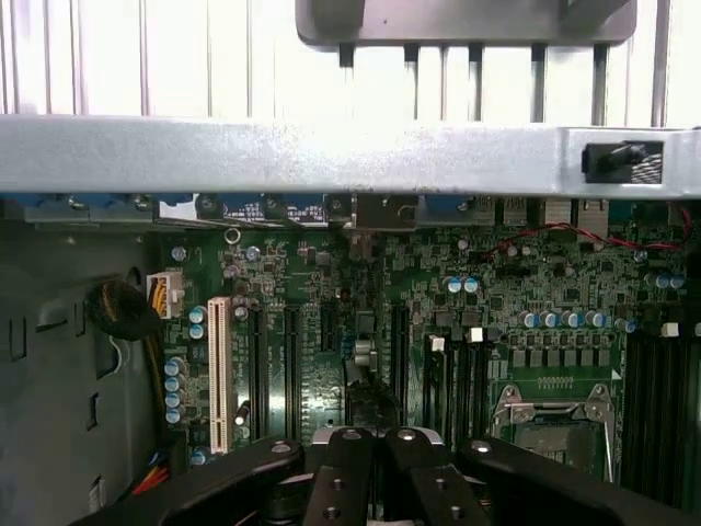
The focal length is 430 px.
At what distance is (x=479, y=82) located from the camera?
0.267 meters

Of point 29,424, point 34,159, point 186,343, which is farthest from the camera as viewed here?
point 186,343

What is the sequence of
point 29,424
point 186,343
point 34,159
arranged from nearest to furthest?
point 34,159 → point 29,424 → point 186,343

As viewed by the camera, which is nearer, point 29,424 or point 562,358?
point 29,424

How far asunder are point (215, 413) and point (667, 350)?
26.3 centimetres

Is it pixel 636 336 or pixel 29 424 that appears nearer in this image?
pixel 29 424

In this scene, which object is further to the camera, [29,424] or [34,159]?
[29,424]

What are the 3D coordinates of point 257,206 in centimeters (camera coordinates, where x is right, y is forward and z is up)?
(-2.9, 13.6, 1.9)

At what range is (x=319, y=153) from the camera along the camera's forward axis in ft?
0.315

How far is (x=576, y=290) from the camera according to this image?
254 mm

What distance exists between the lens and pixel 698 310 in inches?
9.89

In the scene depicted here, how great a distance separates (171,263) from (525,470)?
0.691 feet

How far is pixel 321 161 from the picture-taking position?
9.6 cm

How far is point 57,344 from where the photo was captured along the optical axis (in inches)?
6.46

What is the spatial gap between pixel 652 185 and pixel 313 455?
0.103 m

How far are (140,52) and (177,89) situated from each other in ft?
0.100

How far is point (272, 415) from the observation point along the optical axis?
24.9 cm

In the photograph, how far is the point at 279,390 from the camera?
0.817 ft

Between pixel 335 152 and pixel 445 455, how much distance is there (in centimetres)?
7.3

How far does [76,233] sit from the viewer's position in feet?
0.572

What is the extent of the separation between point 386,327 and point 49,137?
19.0 cm

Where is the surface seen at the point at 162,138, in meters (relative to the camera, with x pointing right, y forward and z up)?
(-0.041, 0.094, 0.028)

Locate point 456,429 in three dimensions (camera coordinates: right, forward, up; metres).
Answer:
(0.063, 0.254, -0.095)
